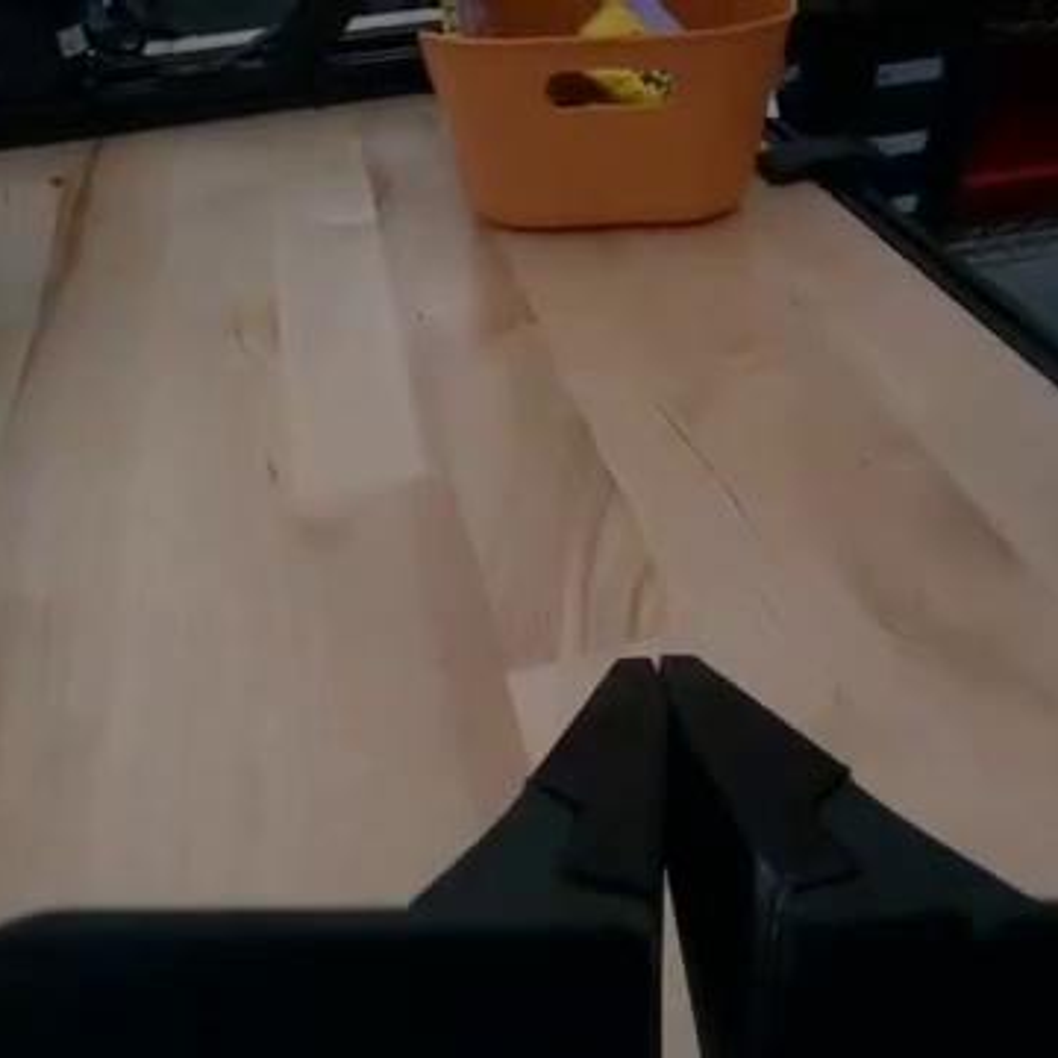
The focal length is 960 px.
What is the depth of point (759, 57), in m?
0.350
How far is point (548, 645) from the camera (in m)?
0.233
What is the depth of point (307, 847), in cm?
19.5
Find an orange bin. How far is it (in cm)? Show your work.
Location: (615, 113)
Endpoints: (445, 116), (762, 116)
Apparent size = 762 - 445 = 317 px
True size ≈ 12.4 cm
Depth = focal length · true size / apparent size = 960 · 12.4 / 317 = 37.6 cm
